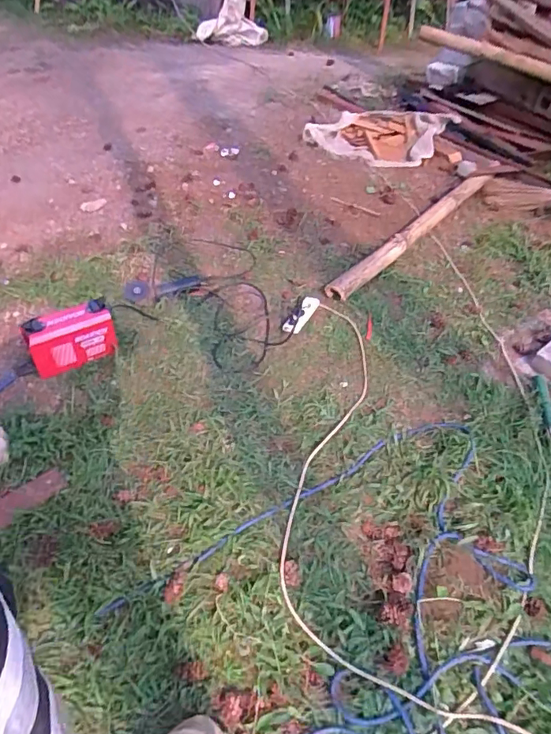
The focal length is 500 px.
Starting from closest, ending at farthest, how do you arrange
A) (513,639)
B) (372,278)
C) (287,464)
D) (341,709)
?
1. (341,709)
2. (513,639)
3. (287,464)
4. (372,278)

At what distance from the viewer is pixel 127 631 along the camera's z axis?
1.134 metres

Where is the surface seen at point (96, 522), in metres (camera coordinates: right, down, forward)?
(-0.458, 0.399, 1.283)

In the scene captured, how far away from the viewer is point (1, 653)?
0.186 m

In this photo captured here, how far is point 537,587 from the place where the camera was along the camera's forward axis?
4.052ft

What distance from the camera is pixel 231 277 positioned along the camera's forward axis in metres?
2.050

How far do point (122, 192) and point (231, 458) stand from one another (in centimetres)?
170.5

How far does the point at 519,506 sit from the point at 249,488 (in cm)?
73.4

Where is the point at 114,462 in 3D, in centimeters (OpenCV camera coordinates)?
(-45.7, 26.9, 141.9)

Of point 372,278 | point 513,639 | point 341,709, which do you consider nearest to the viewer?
point 341,709

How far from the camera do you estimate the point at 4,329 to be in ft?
5.834

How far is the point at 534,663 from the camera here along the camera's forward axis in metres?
1.139

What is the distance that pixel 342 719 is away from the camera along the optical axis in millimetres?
1038

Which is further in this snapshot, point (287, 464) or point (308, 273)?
point (308, 273)

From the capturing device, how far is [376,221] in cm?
240.7

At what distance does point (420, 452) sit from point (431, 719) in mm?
660

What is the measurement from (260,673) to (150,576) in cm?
33.5

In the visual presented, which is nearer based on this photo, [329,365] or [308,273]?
[329,365]

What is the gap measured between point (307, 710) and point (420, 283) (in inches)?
62.22

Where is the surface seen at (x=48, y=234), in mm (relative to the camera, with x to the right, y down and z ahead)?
(-1010, -589, 2233)

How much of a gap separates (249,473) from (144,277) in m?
0.990

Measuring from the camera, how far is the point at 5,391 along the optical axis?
1598 millimetres

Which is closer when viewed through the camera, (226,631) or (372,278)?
(226,631)
